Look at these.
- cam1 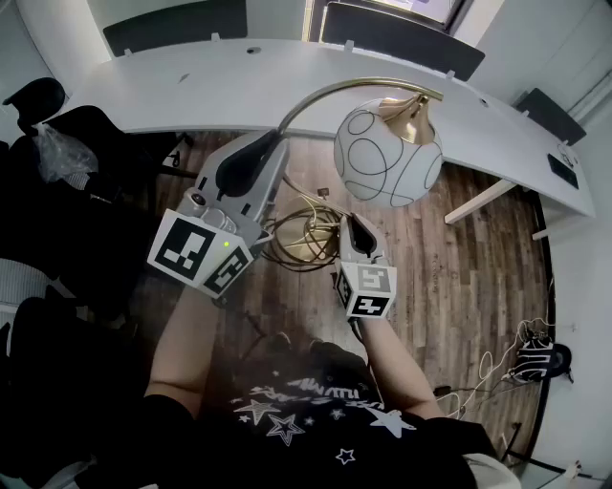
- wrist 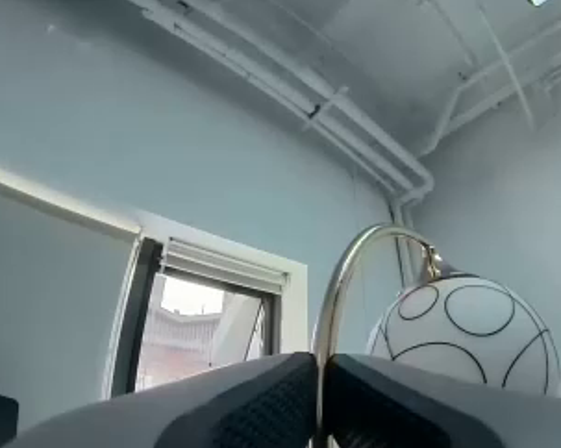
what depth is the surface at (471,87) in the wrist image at ~2.00 m.
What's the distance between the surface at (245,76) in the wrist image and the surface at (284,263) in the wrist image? ~1.08 m.
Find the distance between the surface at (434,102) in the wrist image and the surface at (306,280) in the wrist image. ~2.12 m.
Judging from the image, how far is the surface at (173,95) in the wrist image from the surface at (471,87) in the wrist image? ~2.40 m.
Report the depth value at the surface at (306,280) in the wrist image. ~1.42 m.
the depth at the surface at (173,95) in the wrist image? ~1.38 m.
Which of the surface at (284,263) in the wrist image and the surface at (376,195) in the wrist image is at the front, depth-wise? The surface at (284,263) in the wrist image.
